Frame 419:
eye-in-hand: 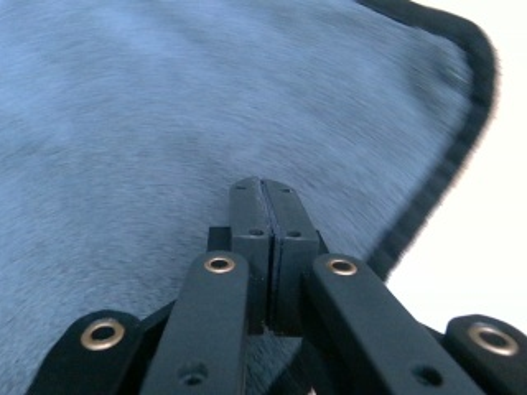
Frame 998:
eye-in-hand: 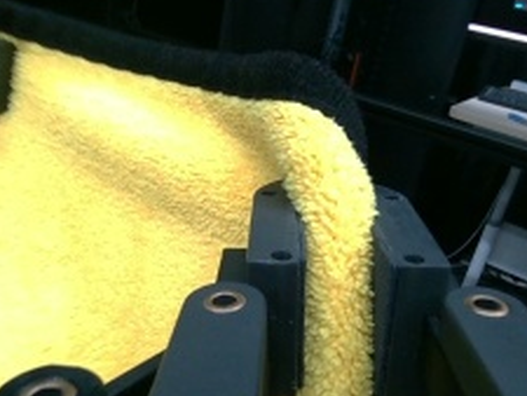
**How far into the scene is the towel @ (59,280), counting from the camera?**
~15.9 centimetres

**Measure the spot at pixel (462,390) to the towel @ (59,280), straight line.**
~12.9 centimetres

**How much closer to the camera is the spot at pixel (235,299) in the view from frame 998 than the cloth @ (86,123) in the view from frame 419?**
6.0 centimetres

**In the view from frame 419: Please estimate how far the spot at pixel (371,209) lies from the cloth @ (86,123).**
~10.9 centimetres

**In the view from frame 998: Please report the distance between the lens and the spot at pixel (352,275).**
~9.1 centimetres

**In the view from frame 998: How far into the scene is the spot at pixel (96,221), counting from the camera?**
~15.9 centimetres

